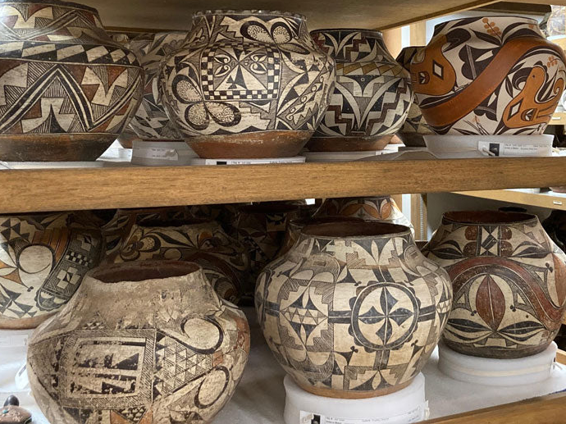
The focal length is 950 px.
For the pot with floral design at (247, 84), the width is 0.29 m.
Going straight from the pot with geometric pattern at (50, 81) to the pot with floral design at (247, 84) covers 0.31 m.
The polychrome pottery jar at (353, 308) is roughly 0.30 m across.
